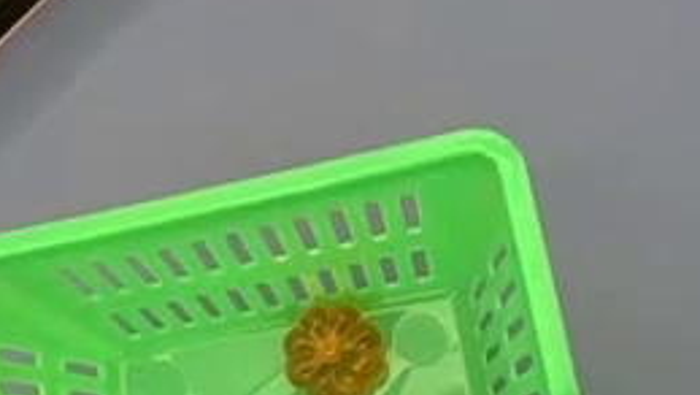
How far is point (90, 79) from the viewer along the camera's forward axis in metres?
0.242

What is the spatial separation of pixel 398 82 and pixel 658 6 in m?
0.066

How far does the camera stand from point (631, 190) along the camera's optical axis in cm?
21.4

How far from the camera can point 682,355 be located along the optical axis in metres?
0.199

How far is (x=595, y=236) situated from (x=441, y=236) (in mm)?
49

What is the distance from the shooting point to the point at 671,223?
21.0cm

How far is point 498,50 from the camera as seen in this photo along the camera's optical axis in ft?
0.755

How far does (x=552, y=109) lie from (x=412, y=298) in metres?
0.060

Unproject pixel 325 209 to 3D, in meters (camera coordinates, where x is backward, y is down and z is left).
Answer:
(-0.165, 0.003, 0.005)

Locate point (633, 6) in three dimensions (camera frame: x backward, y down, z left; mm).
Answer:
(-229, -47, -70)

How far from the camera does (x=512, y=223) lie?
154mm

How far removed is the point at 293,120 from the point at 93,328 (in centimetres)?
7.5

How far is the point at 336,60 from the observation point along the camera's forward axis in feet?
0.770

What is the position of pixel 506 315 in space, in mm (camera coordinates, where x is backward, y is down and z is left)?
(-164, 22, -29)

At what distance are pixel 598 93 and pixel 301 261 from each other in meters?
0.090

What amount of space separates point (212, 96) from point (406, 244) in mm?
81

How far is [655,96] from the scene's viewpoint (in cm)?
22.1

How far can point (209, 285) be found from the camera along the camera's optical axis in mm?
187
